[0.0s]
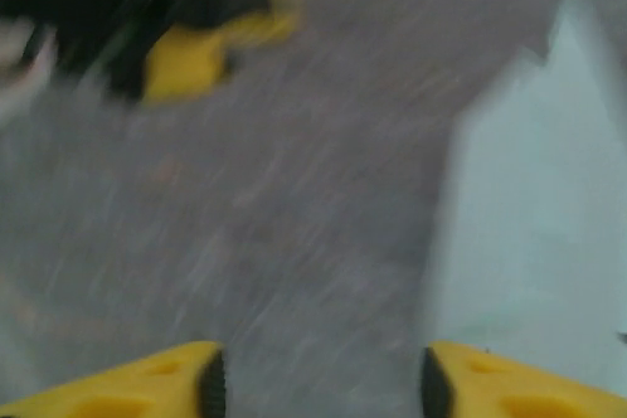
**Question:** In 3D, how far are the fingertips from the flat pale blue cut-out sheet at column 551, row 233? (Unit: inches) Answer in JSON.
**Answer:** {"value_in": 12}

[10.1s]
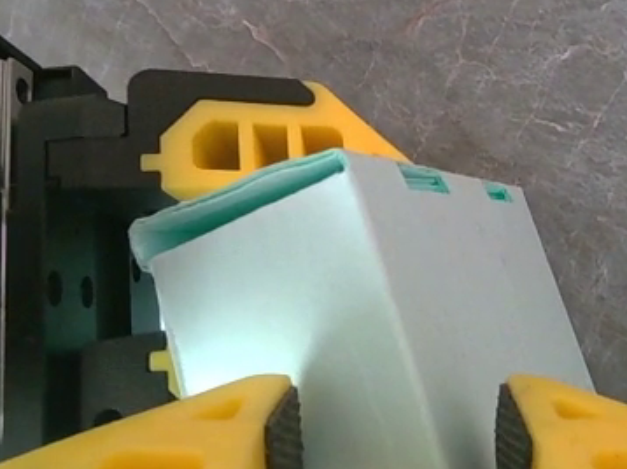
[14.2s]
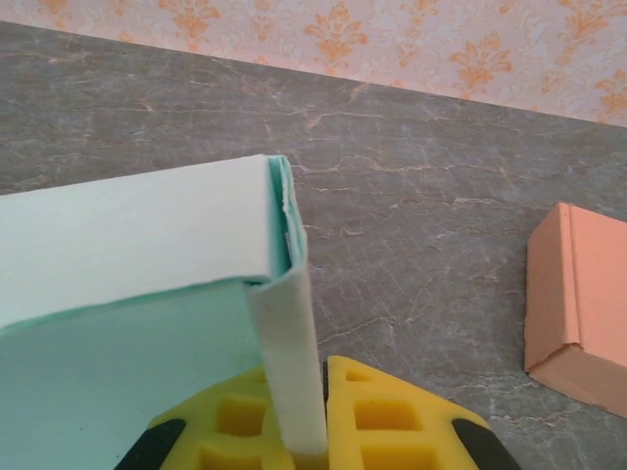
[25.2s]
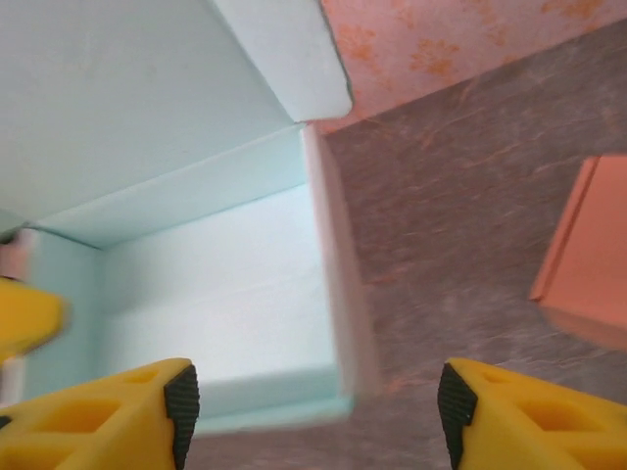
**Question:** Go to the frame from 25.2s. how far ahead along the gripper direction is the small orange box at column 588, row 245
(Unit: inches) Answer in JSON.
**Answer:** {"value_in": 5}

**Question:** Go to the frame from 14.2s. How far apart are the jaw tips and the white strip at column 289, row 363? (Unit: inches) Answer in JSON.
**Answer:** {"value_in": 2}

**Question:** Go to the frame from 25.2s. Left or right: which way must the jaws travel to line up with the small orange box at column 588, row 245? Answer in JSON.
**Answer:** {"value": "right"}

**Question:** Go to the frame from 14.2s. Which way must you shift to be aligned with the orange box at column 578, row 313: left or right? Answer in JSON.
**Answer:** {"value": "right"}

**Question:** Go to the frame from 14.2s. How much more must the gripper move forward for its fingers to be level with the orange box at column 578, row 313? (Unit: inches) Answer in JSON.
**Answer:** {"value_in": 3}

